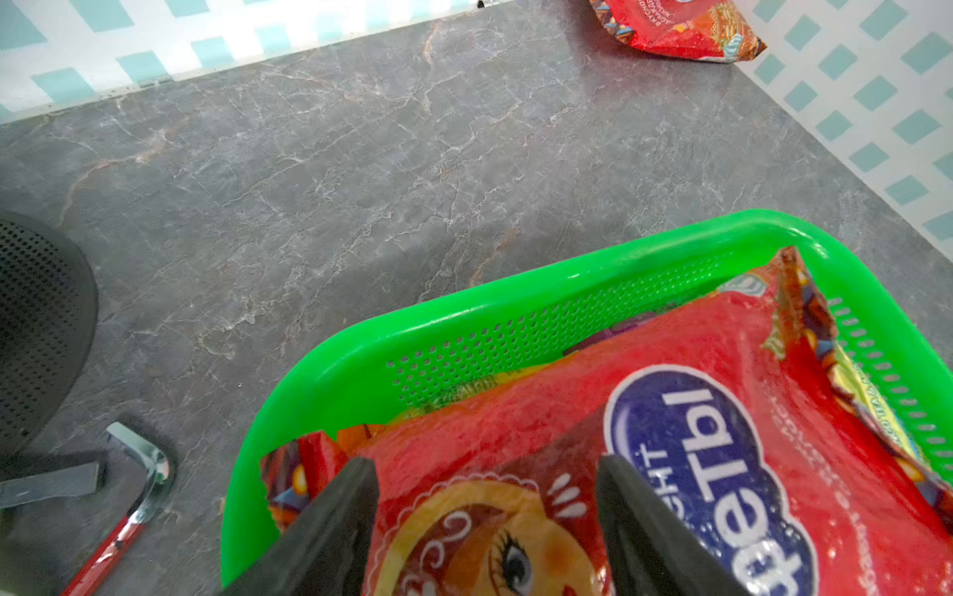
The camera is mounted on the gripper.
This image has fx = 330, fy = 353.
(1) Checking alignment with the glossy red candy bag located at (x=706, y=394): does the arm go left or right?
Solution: right
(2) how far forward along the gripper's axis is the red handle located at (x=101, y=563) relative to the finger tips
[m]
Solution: 0.032
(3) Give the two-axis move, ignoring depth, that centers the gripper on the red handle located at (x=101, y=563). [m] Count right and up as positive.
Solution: -0.197, -0.109
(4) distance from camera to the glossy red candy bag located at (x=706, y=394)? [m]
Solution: 0.123
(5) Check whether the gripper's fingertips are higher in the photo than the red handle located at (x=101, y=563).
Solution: yes
